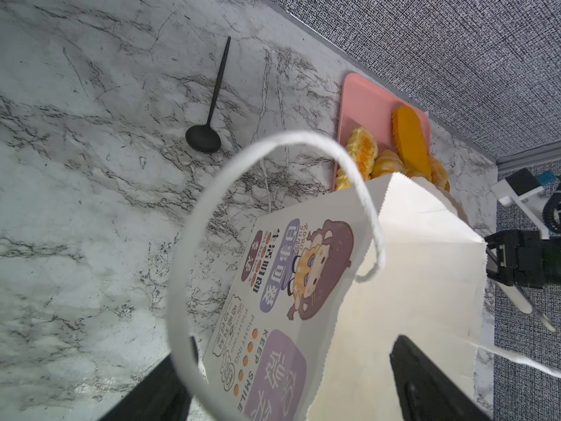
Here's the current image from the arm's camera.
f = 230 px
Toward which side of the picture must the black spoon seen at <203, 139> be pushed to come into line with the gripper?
Right.
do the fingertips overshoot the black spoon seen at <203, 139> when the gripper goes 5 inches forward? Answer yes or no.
No.
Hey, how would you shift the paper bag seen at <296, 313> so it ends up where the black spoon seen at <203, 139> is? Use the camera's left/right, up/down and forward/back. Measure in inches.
5.3 inches to the left / 6.7 inches up / 6.9 inches forward.
